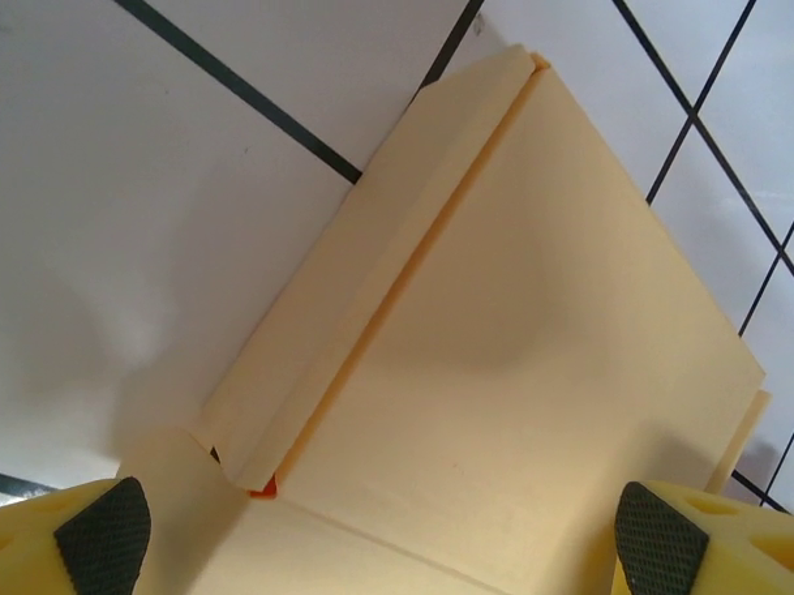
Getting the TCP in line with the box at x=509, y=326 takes 2.8 centimeters to the right and 2.0 centimeters up.
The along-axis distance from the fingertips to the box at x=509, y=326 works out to 3.2 centimeters.
